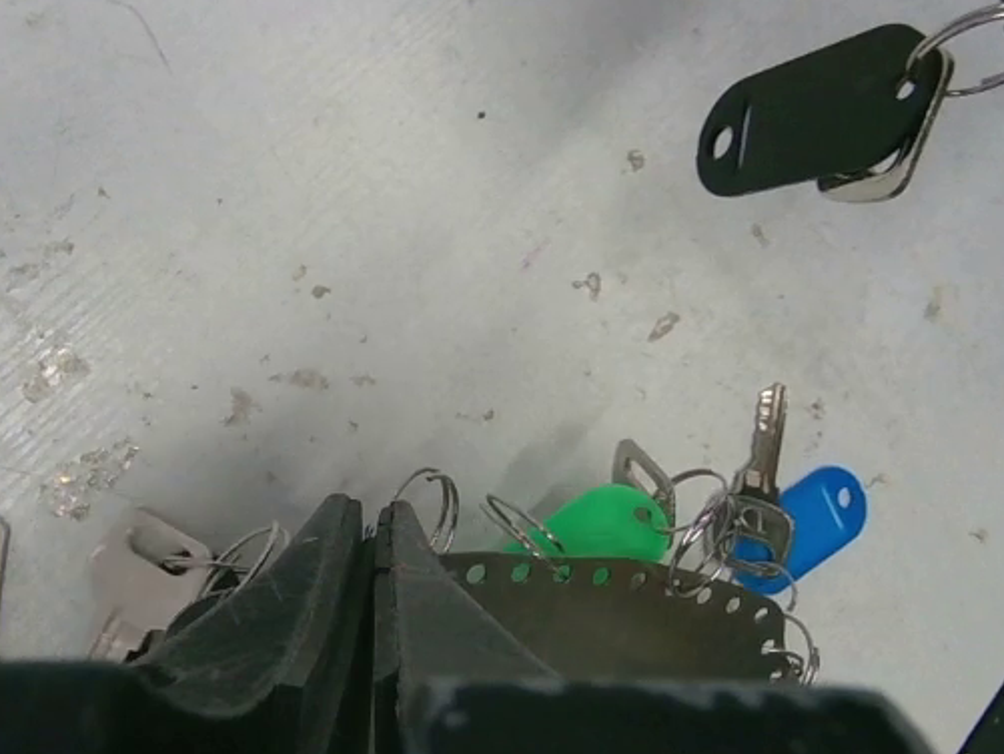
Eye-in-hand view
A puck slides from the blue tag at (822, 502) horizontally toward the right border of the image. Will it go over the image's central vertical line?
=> No
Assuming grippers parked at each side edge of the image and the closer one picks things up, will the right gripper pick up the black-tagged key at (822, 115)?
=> Yes
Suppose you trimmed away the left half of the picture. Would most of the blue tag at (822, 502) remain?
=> Yes
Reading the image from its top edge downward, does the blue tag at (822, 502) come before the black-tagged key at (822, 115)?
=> No
